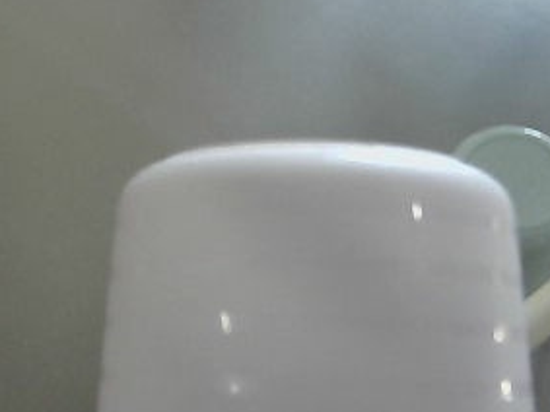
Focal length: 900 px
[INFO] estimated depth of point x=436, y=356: 4.4 inches
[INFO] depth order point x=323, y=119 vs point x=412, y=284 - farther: Point x=323, y=119
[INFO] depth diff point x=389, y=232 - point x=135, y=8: -22.0 inches
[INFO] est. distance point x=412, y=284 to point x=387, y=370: 0.4 inches
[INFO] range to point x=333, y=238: 4.5 inches
